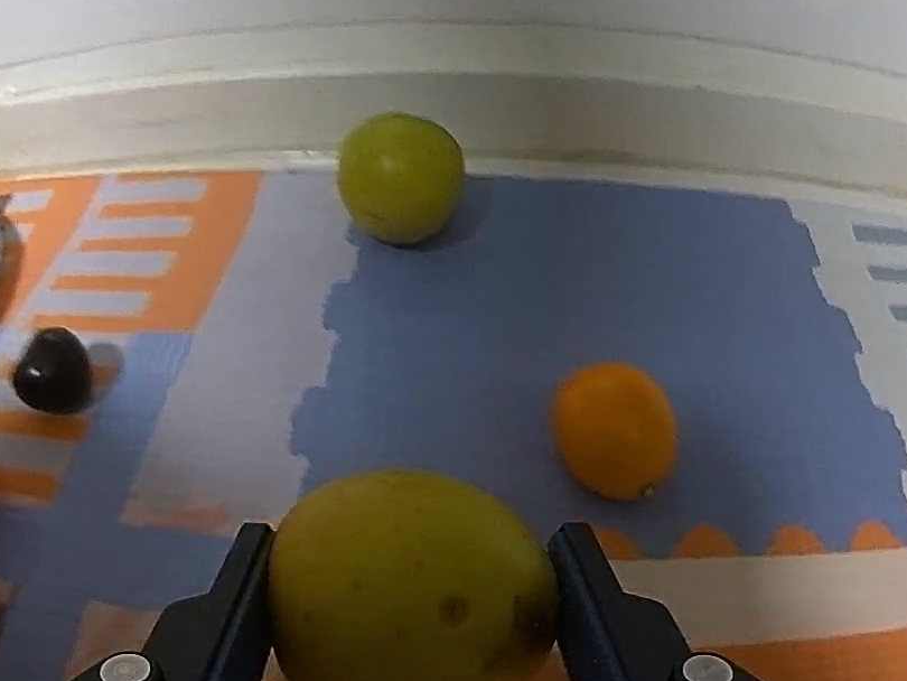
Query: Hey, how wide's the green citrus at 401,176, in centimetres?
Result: about 4.8 cm
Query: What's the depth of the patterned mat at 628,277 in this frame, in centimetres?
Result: about 24.7 cm
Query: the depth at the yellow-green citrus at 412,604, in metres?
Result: about 0.092 m
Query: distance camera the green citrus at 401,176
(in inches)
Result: about 9.4 in
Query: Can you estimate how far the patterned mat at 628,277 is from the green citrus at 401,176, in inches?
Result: about 3.6 in
